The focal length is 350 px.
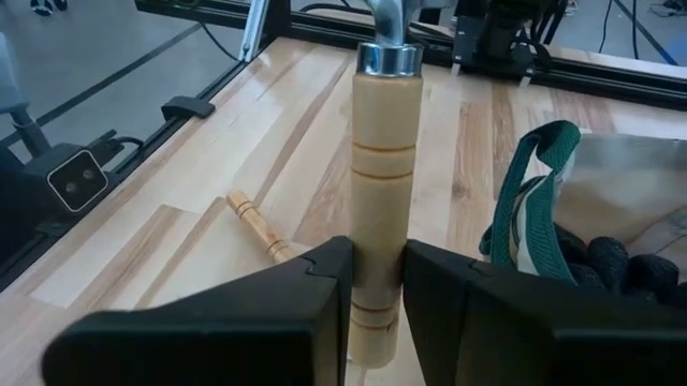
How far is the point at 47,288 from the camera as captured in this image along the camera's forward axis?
0.26 metres

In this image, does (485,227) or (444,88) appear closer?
(485,227)

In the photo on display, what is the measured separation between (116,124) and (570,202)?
209.6 centimetres

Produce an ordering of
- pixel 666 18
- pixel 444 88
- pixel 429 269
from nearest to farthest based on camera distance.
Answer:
pixel 429 269, pixel 444 88, pixel 666 18

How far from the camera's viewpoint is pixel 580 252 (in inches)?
6.72

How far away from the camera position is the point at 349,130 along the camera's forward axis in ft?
1.40

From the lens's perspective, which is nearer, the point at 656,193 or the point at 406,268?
the point at 406,268

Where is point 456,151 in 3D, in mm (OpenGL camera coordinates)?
(132, 51, -413)

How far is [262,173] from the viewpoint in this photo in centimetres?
36.6

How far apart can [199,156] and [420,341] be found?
350 mm

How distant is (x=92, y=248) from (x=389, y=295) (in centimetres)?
29.2

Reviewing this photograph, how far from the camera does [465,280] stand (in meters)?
0.06

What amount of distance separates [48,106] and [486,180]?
2326mm

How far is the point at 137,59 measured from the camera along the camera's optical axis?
2243 mm

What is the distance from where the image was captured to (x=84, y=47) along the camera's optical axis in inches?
91.38

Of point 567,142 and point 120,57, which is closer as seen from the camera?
point 567,142

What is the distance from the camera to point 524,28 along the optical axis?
585 millimetres

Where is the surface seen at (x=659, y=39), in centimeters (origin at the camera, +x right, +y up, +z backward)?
(273.2, 135.0, -301.7)

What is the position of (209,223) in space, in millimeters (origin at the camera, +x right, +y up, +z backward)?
(-122, -26, -315)

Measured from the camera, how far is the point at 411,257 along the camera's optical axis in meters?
0.09

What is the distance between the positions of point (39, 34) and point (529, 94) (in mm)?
3188

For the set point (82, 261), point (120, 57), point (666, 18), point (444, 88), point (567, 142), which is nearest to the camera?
point (567, 142)

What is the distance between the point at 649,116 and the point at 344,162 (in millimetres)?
463
